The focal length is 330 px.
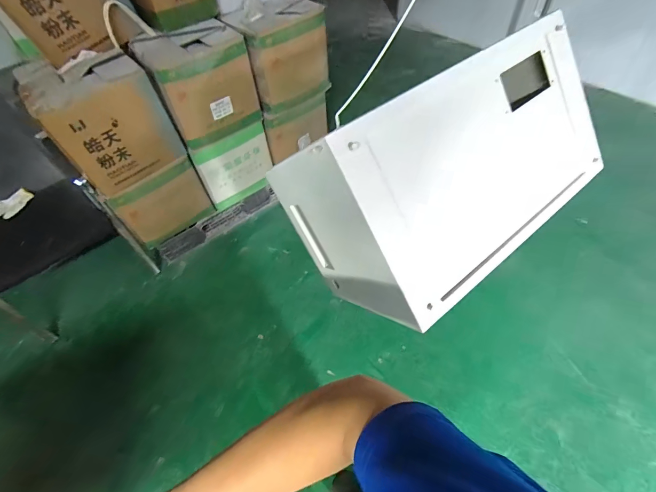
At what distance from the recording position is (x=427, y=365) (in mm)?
1355

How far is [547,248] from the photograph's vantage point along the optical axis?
1651 millimetres

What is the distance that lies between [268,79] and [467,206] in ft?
4.379

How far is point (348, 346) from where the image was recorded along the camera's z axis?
4.821 ft

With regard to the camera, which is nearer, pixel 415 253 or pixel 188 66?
pixel 415 253

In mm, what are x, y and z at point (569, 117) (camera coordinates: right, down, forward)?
(442, -235, 599)

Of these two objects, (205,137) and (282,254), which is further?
(282,254)

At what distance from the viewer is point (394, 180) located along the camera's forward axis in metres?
0.459

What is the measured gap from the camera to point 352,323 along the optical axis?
1484 millimetres

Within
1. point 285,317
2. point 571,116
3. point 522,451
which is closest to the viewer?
point 571,116

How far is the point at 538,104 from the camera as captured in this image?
57.8 centimetres

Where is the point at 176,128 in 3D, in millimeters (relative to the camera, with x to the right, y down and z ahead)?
(-647, -503, 1404)

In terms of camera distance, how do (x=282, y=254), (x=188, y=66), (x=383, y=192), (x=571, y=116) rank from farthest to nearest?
(x=282, y=254) → (x=188, y=66) → (x=571, y=116) → (x=383, y=192)

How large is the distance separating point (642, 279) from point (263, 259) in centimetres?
178.3

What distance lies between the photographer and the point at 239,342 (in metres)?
1.513

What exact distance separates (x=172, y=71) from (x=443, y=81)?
1.168 meters

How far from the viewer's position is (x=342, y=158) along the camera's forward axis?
41.6 centimetres

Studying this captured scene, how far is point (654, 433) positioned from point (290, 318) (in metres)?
1.405

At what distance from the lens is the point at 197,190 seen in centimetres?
164.0

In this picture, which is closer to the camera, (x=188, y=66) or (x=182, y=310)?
(x=188, y=66)

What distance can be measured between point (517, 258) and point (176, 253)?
5.776 ft

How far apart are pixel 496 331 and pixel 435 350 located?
1.026 feet

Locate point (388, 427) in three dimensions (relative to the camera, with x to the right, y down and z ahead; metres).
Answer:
(0.043, 0.129, 0.232)
